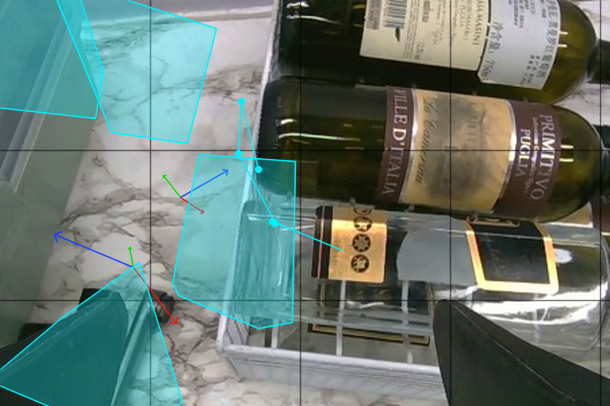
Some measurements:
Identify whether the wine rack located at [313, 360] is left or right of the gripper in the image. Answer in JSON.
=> {"result": "right"}
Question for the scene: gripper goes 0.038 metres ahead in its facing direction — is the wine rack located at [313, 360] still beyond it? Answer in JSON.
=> {"result": true}
